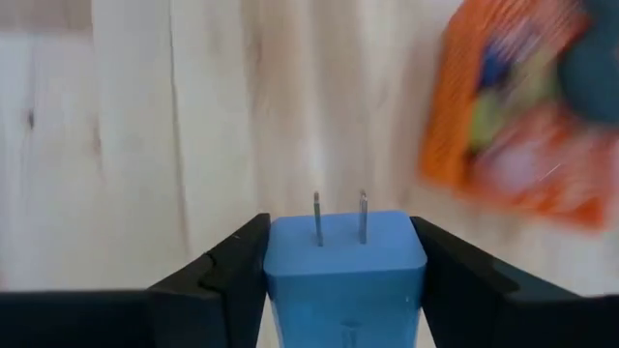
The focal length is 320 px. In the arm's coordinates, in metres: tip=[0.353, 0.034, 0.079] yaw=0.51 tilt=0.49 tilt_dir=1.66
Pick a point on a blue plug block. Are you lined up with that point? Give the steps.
Blue plug block: pixel (345, 261)
Where the gripper would land: (340, 230)
Error right in the image ~ -0.006 m
Error up in the image ~ -0.007 m
Image right, in the arm's axes = (cos(yaw), sin(yaw)) = (cos(0.51), sin(0.51)) = (0.873, 0.488)
Image up, in the arm's axes = (-sin(yaw), cos(yaw)) = (-0.488, 0.873)
Move = error right * image right + error up * image up = -0.006 * (0.873, 0.488) + (-0.007) * (-0.488, 0.873) = (-0.002, -0.009) m
Goal = tip + move = (0.353, 0.034) + (-0.002, -0.009) = (0.351, 0.025) m
Distance to move = sqrt((-0.002)**2 + (-0.009)**2) = 0.009 m
Lined up (within 0.02 m)? 0.009 < 0.02, so yes
